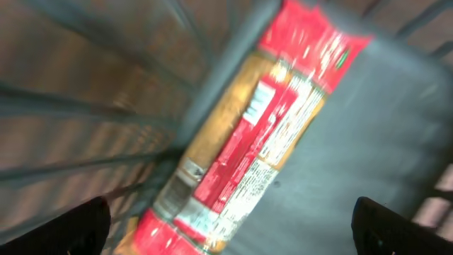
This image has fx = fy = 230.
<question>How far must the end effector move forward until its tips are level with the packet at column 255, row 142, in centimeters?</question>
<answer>10.2 centimetres</answer>
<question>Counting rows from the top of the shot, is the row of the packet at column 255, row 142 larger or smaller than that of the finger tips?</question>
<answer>smaller</answer>
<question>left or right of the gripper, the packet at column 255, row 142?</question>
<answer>right</answer>
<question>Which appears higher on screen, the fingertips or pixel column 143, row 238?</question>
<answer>the fingertips</answer>
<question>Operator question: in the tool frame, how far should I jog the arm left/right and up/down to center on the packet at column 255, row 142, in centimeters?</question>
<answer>2.5 centimetres to the right, 2.6 centimetres down</answer>
